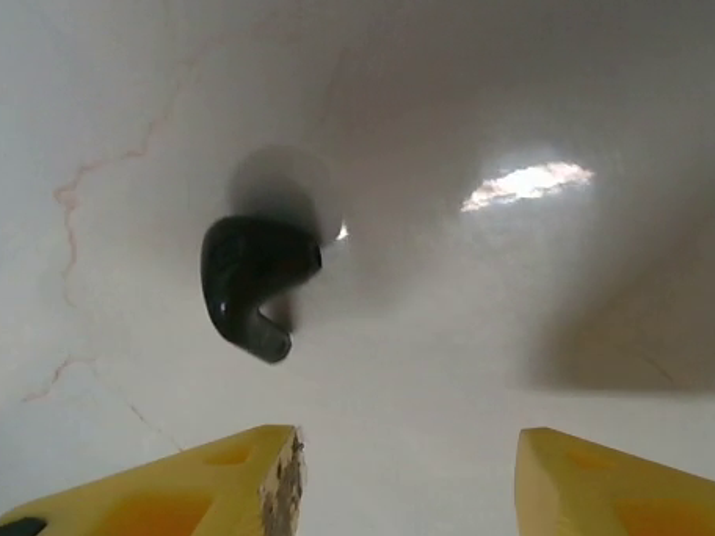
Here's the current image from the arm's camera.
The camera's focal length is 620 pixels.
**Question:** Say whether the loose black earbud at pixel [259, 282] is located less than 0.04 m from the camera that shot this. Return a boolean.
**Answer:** false

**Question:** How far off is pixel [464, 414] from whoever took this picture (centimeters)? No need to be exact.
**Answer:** Approximately 11 cm.

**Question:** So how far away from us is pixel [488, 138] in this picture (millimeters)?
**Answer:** Its depth is about 72 mm.

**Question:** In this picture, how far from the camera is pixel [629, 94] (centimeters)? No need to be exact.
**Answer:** Somewhere near 6 cm.

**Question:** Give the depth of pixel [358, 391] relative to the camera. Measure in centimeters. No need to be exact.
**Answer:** It's about 11 cm away.

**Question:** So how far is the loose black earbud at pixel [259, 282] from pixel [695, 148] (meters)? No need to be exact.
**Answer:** Roughly 0.06 m in a straight line.

